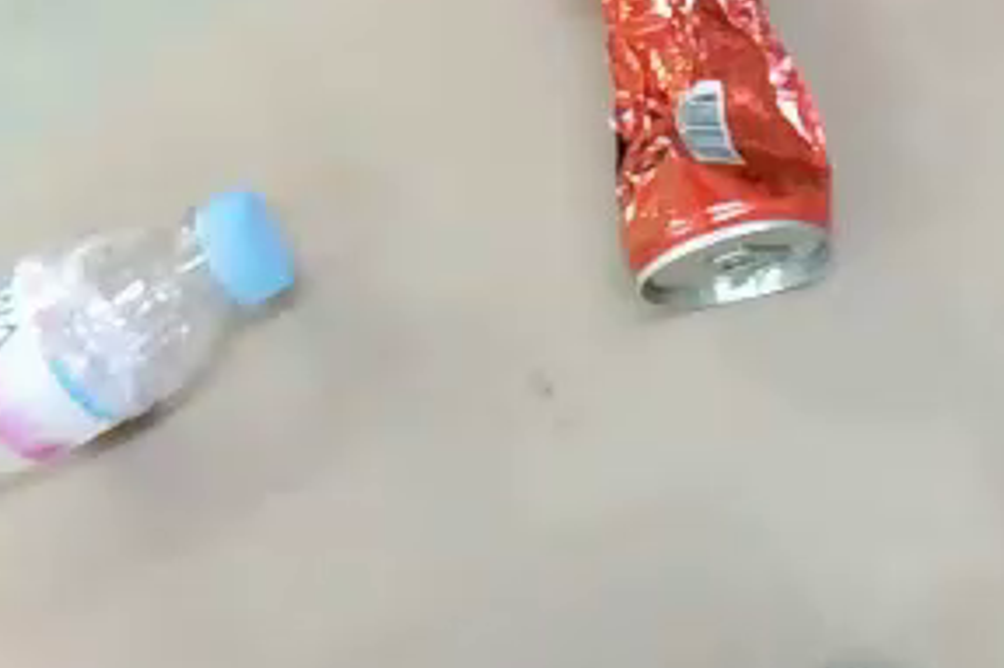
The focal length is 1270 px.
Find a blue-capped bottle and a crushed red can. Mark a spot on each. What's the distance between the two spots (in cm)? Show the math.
Blue-capped bottle: at (82, 337), depth ≈ 33.3 cm
Crushed red can: at (722, 145), depth ≈ 31.3 cm
Gap across the image ≈ 17.9 cm
Depth gap = 33.3 − 31.3 = 2.0 cm
Straight-line distance = √(gap across the image² + depth gap²) = √(17.9² + 2.0²) = 18.0 cm
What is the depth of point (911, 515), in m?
0.328
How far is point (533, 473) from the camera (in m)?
0.348
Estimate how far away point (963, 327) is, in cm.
33.4
